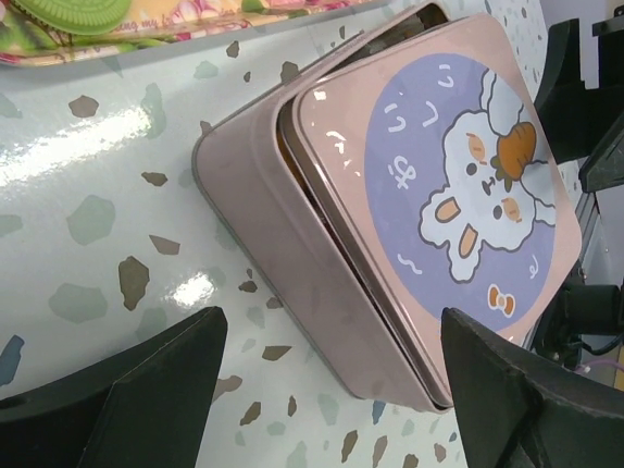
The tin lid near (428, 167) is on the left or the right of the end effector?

right

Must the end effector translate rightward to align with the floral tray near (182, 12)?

no

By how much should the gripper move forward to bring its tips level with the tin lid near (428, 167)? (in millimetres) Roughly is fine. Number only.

87

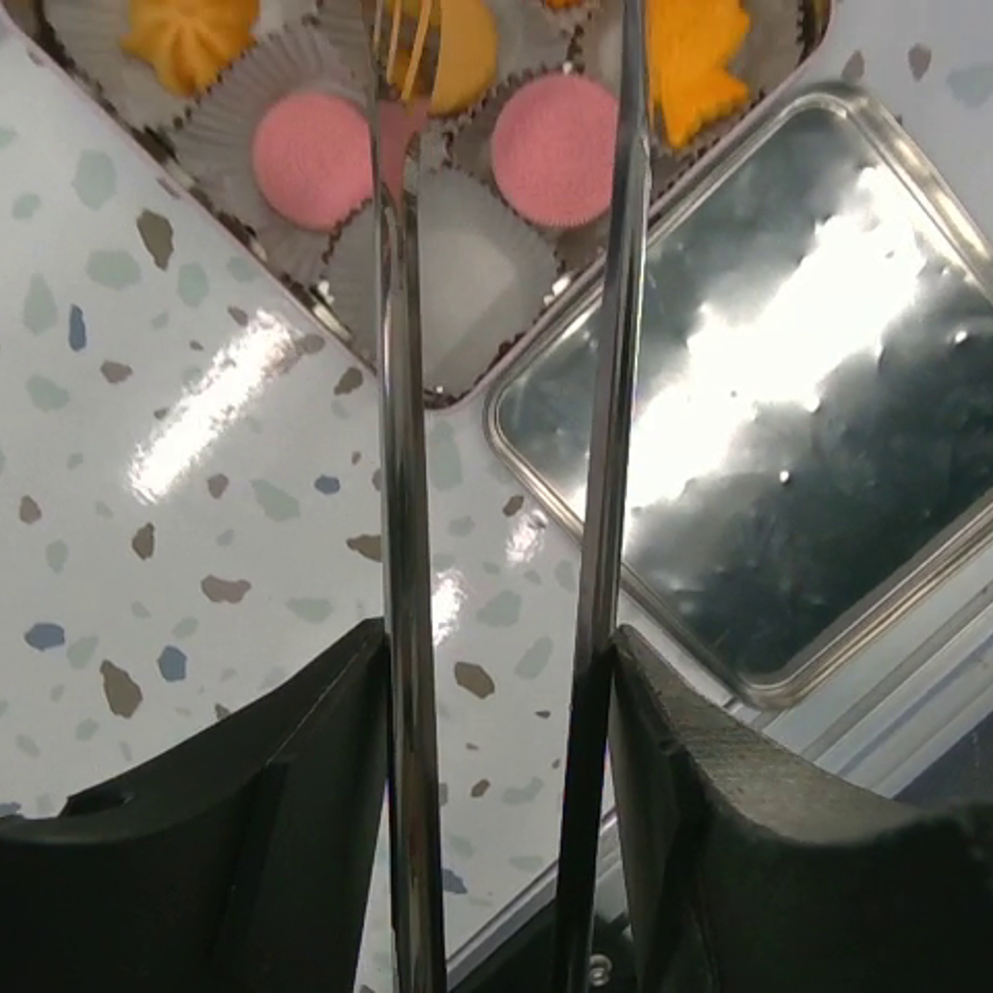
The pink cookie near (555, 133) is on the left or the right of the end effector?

right

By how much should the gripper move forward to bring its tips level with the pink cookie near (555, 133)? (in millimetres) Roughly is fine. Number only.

170

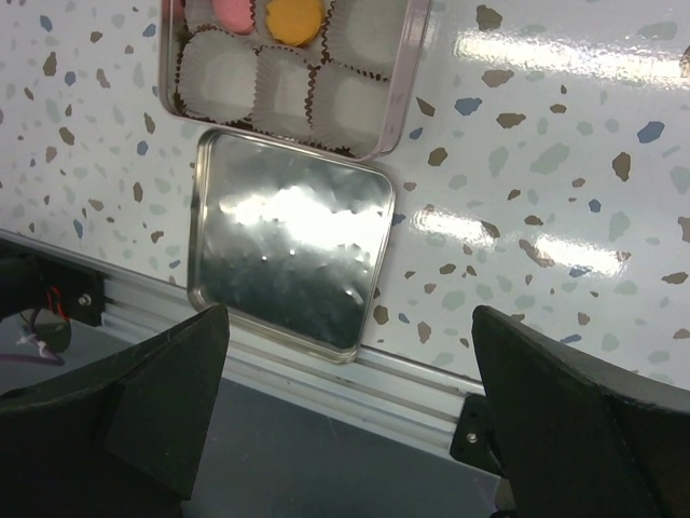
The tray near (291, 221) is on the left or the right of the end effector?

left

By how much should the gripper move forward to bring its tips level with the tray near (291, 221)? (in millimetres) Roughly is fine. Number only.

192

